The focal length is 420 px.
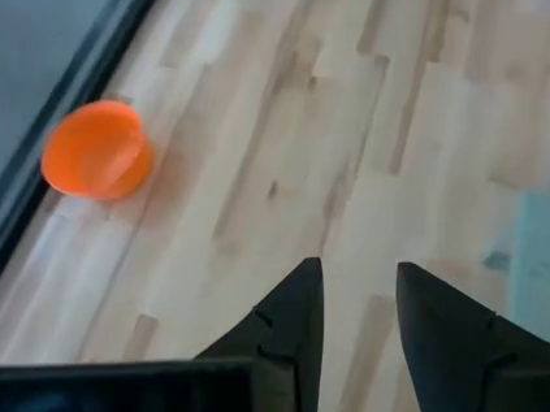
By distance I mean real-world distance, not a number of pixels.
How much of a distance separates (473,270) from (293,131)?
0.247m

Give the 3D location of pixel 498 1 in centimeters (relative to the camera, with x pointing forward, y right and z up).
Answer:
(48.4, 27.4, 25.1)

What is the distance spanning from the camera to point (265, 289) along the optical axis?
0.424 metres

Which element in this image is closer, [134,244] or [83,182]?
[134,244]

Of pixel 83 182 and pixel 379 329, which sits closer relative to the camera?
pixel 379 329

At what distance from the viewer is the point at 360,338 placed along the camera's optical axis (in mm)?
381

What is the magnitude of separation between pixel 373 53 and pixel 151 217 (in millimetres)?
325

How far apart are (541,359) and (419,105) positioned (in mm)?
442

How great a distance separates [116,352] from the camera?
441mm

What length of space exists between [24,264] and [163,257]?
0.170 meters

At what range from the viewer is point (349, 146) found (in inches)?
18.20

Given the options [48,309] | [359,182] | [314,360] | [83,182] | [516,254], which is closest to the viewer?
[314,360]

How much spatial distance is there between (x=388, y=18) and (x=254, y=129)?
0.729ft

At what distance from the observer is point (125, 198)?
1.680ft

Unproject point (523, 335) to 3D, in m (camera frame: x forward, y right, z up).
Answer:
(0.064, 0.040, -0.021)

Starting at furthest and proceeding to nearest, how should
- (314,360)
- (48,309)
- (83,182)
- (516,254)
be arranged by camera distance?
(83,182) → (48,309) → (516,254) → (314,360)

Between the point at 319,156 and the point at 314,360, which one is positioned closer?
the point at 314,360

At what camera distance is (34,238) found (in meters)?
0.523

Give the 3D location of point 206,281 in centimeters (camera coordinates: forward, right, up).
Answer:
(44.5, -6.9, -7.7)

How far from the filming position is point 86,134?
1.773 ft

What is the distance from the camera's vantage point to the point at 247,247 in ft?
1.467

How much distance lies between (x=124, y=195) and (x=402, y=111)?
1.093 feet

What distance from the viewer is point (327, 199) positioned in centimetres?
44.5
